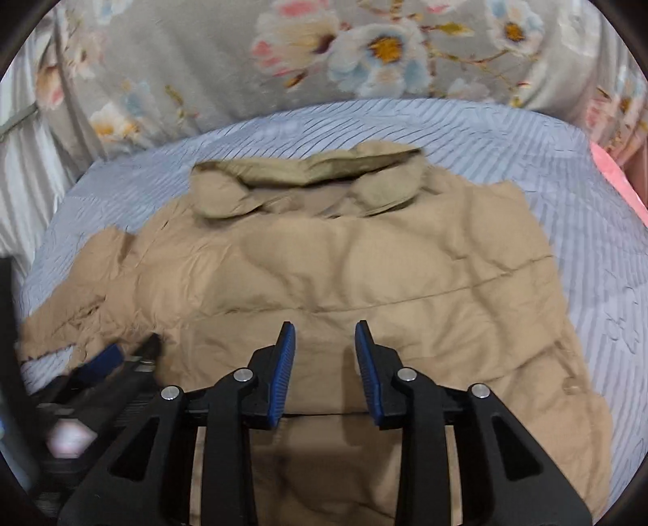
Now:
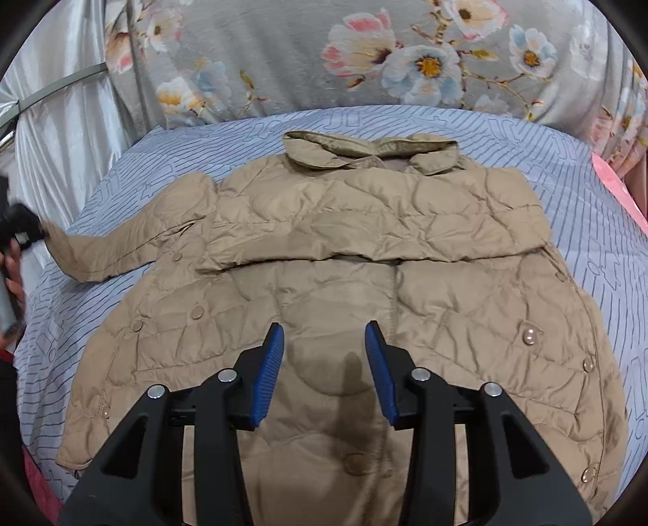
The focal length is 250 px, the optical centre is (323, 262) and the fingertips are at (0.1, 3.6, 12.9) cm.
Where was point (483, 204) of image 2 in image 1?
[460, 267]
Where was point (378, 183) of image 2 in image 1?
[282, 254]
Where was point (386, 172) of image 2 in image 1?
[301, 225]
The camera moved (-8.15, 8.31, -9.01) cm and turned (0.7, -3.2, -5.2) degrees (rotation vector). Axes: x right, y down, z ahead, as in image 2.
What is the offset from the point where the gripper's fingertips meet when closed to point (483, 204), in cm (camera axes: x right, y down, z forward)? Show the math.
Match in image 1: (460, 267)
Lens distortion: too large to triangulate
Estimated depth: about 24.2 cm
Right of the camera: about 18.6 cm
Down from the camera: about -6.8 cm
Offset = (right, down, depth) - fingertips = (18.6, -6.8, 24.2) - (0.1, 3.6, 12.9) = (18.5, -10.4, 11.3) cm
Would the fingertips close on that exact spot? no
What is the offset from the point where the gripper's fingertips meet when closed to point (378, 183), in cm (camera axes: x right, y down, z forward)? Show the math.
Match in image 1: (282, 254)
Lens distortion: small
Without the rotation = (282, 254) rotated by (-0.7, 3.2, 5.2) degrees = (297, 254)
Parallax in x = 297 - 378 = -81 px
Pixels from centre = 297 - 323 = -26 px
Depth = (focal length * move right - pixels from centre * move ahead) / parallax = (250 * (-8.15) - (-26) * (-9.01)) / (-81) = (-2037.5 - 234.26) / (-81) = -2271.76 / (-81) = 28.0 cm
Right of the camera: about 6.5 cm
Down from the camera: about -9.3 cm
Offset = (right, down, depth) - fingertips = (6.5, -9.3, 28.0) - (0.1, 3.6, 12.9) = (6.4, -12.9, 15.1) cm
Would the fingertips close on that exact spot? no
